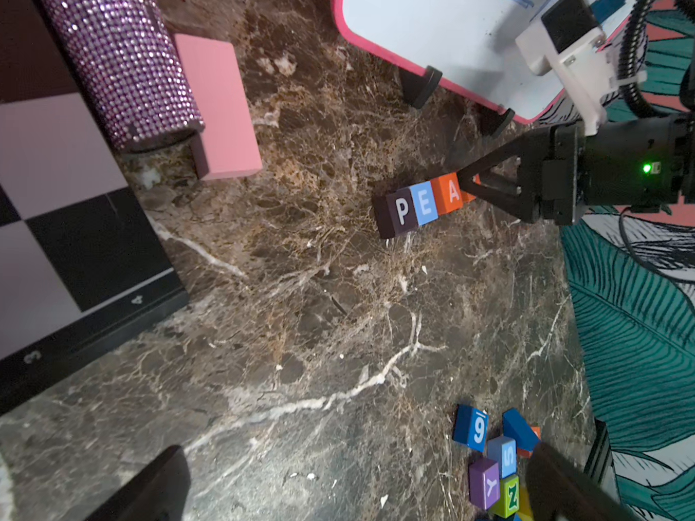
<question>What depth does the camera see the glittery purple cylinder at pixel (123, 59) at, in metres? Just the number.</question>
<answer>0.127</answer>
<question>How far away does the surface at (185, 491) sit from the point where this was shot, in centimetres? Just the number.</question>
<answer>9.5</answer>
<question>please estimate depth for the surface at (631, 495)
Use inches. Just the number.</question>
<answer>23.6</answer>
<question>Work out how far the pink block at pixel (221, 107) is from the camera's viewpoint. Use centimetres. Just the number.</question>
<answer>17.0</answer>
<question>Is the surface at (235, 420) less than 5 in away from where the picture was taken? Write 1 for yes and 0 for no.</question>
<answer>0</answer>
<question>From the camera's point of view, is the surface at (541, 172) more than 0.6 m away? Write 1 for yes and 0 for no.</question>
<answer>0</answer>
